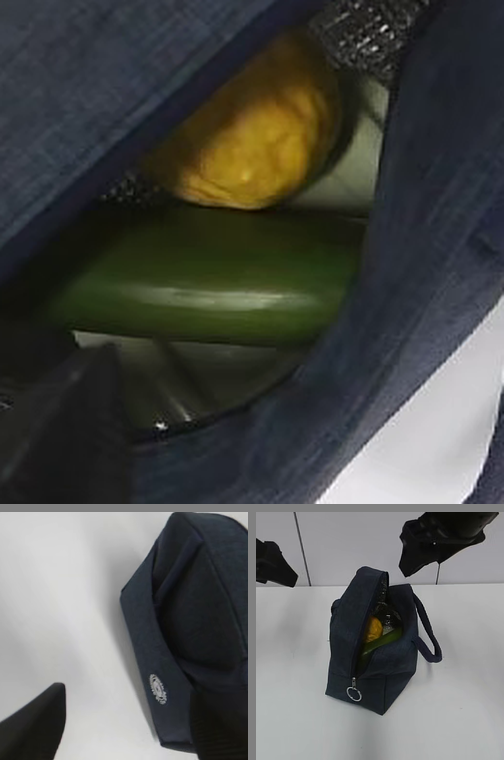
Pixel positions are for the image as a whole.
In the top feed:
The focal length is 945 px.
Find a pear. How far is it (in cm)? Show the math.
Position in the image: (250, 134)
Edges: (191, 202), (337, 69)
Apparent size = sqrt((337 - 191)^2 + (202 - 69)^2) = 197 px
Real size: about 6.0 cm
Distance from the camera = focal length * real size / apparent size = 945 * 6.0 / 197 = 28.8 cm
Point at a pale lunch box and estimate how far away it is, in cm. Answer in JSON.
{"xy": [180, 379], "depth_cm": 29.1}
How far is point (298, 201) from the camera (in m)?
0.299
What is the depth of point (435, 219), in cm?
20.1
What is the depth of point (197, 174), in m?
0.278
